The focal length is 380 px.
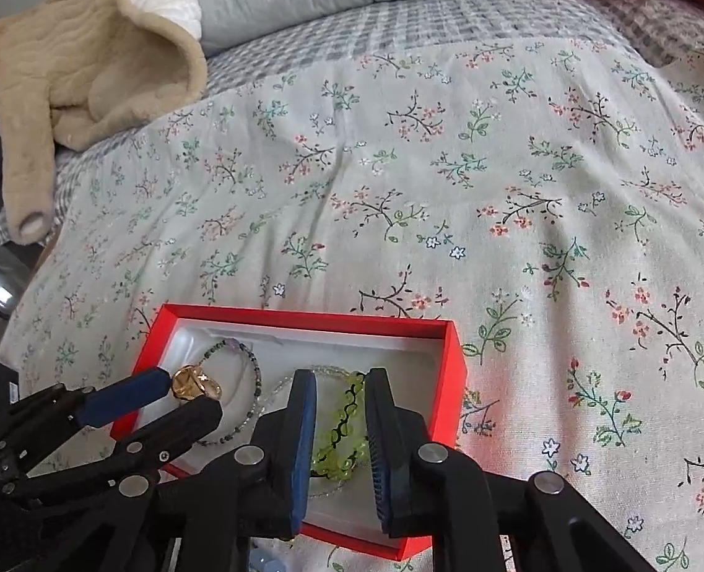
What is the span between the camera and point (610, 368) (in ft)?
0.519

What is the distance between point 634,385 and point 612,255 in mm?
76

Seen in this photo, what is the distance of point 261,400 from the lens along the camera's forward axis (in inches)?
7.10

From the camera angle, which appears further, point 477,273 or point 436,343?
point 477,273

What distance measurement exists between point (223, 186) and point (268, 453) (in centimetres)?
36.9

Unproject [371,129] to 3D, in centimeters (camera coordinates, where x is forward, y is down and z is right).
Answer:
(34.0, -14.9, 1.9)

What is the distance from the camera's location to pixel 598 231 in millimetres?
196

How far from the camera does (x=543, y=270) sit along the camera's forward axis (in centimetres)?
20.3

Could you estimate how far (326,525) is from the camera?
4.91 inches

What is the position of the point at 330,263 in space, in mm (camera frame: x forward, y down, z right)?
(257, -15, -14)

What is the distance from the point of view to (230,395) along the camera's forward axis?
19.1cm

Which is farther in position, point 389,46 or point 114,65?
point 114,65

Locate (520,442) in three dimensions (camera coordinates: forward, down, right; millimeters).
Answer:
(158, 75, 81)

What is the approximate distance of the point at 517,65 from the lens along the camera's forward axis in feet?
0.936

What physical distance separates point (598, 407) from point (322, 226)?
21.7cm

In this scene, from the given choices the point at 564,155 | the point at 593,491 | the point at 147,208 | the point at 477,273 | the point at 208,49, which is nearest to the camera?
the point at 593,491

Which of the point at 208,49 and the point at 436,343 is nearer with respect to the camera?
the point at 436,343

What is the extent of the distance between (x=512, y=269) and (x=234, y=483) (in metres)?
0.189

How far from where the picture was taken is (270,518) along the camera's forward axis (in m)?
0.065

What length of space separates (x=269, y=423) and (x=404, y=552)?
0.064m

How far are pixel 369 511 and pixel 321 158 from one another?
0.302 meters

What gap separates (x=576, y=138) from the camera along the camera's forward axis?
0.255 meters

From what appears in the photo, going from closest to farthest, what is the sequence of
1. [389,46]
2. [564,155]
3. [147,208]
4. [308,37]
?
[564,155] → [389,46] → [147,208] → [308,37]
